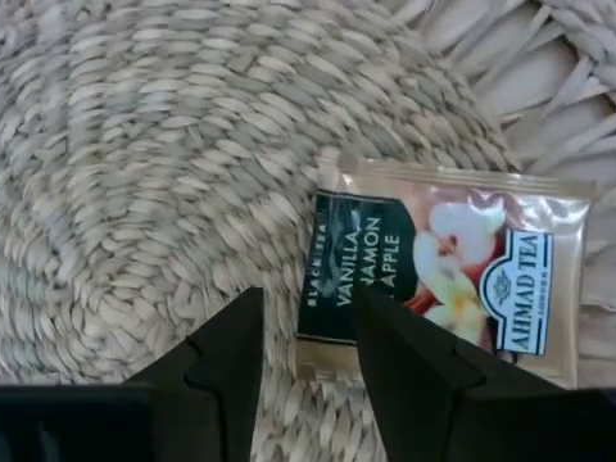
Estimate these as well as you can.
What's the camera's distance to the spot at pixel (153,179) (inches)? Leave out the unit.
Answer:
5.1
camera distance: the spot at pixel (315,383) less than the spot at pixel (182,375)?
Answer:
no
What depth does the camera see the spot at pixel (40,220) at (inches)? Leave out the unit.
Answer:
5.2
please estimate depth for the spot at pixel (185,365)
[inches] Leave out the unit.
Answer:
2.5
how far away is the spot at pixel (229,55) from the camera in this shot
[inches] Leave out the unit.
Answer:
5.1
